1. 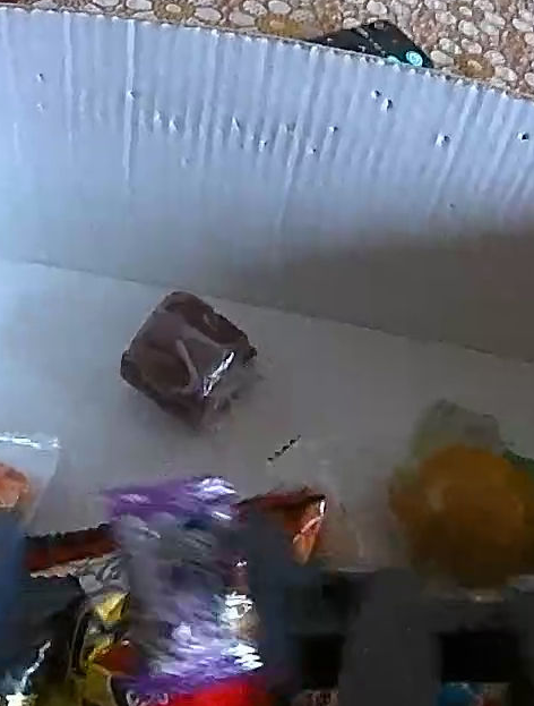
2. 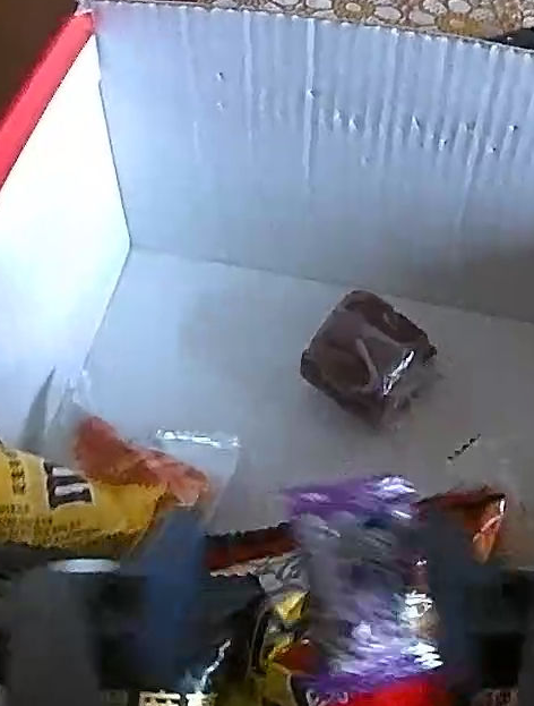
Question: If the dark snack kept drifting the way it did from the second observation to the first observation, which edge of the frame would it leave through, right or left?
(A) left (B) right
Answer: A

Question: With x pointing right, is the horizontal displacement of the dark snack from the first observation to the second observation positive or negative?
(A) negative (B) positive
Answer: B

